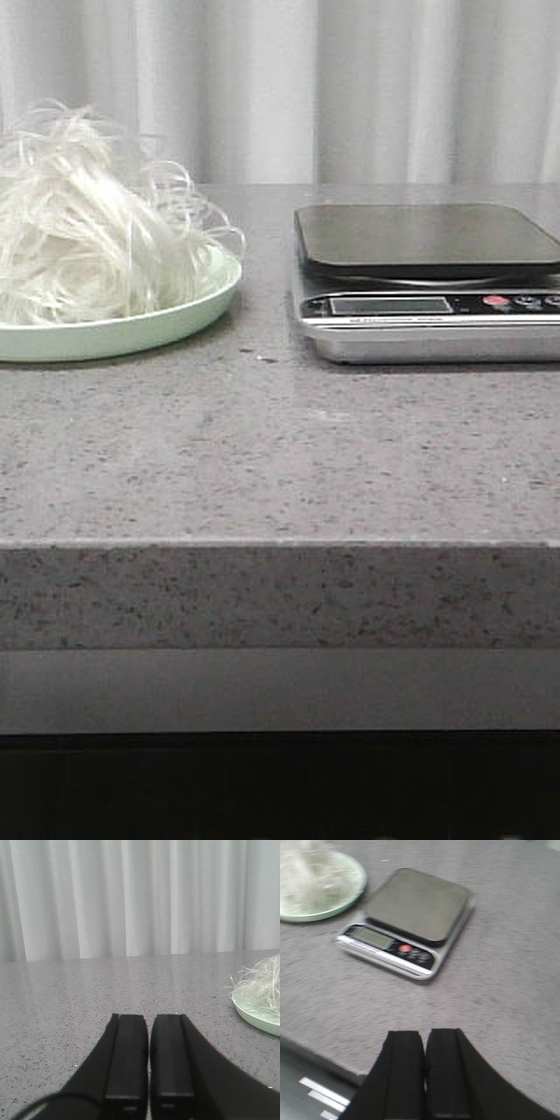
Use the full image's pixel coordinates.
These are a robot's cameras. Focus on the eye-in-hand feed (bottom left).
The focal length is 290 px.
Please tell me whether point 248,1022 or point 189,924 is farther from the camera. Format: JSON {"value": "point 189,924"}
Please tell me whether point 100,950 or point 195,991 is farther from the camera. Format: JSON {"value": "point 100,950"}
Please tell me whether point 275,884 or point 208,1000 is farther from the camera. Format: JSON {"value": "point 275,884"}
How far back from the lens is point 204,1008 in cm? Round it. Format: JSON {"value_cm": 43}
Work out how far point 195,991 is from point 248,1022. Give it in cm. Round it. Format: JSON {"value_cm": 14}
